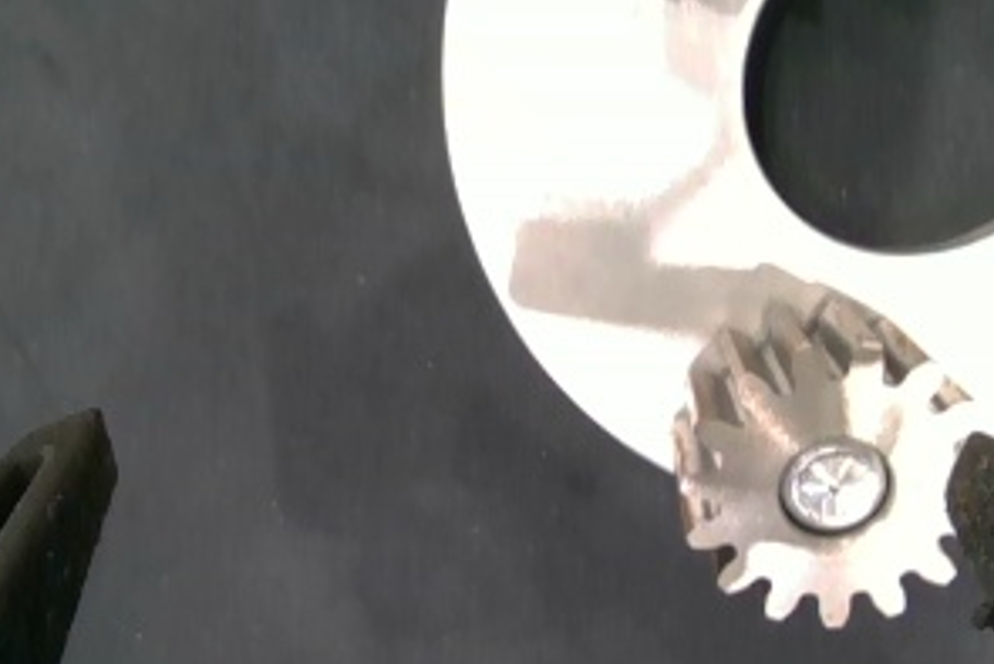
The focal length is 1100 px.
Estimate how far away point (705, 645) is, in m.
0.199
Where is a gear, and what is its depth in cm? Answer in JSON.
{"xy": [827, 419], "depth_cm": 14.7}
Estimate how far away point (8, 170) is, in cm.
18.4
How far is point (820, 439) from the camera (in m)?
0.146
